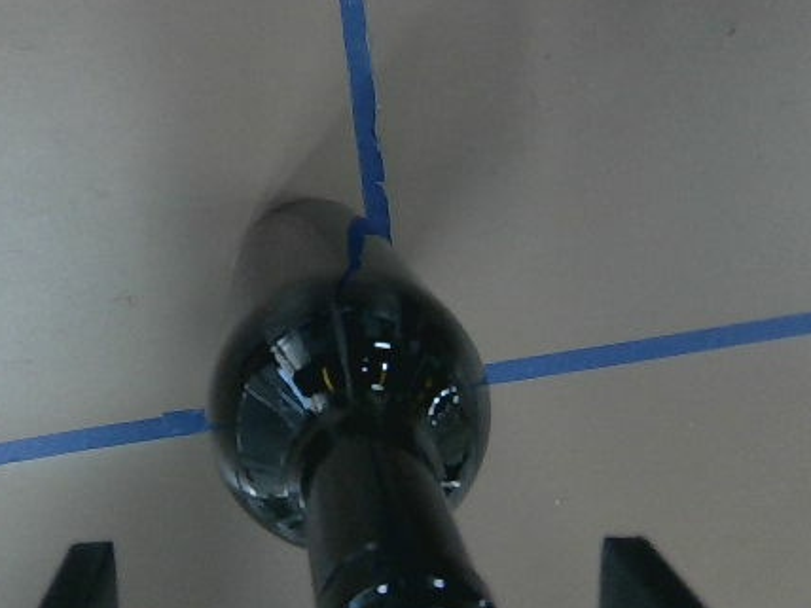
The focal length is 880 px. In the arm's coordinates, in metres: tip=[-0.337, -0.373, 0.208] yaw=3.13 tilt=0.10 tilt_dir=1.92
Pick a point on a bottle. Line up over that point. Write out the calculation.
Bottle: pixel (349, 410)
Where the gripper would land: (353, 567)
Gap right in the picture ≈ 0.004 m
Gap up in the picture ≈ 0.014 m
Picture right, in the arm's axes = (cos(yaw), sin(yaw)) = (cos(3.13), sin(3.13)) = (-1.000, 0.012)
Picture up, in the arm's axes = (-sin(yaw), cos(yaw)) = (-0.012, -1.000)
Move = gap right · picture right + gap up · picture up = 0.004 · (-1.000, 0.012) + 0.014 · (-0.012, -1.000) = (-0.004, -0.014) m
Goal = tip + move = (-0.337, -0.373) + (-0.004, -0.014) = (-0.341, -0.387) m
Length of the move = √((-0.004)² + (-0.014)²) = 0.015 m
Lined up already (within 0.02 m)? 0.015 < 0.02, so yes
